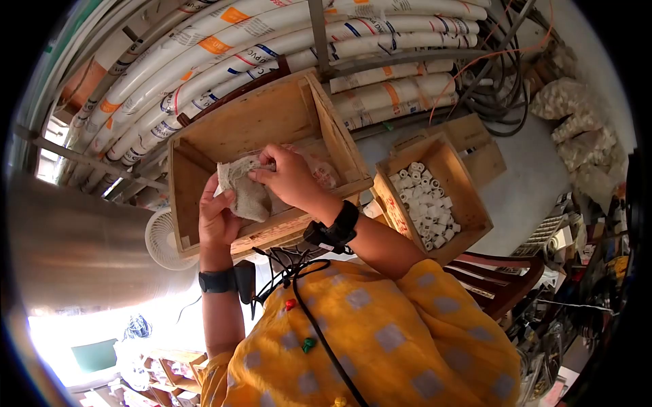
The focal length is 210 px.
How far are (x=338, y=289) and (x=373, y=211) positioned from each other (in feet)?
2.012

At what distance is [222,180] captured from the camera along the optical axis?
11.42 inches

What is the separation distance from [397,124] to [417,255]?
3.981 feet

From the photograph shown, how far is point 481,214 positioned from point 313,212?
26.30 inches

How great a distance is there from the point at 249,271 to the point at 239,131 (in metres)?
0.378

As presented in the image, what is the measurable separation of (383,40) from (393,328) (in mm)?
862

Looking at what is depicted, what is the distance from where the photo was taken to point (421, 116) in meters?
1.226

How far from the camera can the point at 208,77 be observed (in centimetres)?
53.6

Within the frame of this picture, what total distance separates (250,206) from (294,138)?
0.399 meters

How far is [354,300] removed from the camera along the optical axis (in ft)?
0.725

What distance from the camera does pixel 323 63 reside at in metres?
0.617

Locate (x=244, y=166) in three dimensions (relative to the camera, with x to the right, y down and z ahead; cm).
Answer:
(-12.5, -5.4, 30.4)

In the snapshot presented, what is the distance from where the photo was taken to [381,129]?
1346 mm

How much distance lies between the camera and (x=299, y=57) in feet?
1.978

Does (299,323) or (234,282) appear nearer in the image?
(299,323)

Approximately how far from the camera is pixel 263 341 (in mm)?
213

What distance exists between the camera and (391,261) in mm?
300

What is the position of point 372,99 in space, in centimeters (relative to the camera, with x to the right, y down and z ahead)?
(26.9, -58.3, 107.3)

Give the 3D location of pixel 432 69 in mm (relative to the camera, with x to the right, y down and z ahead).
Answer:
(587, -723, 868)
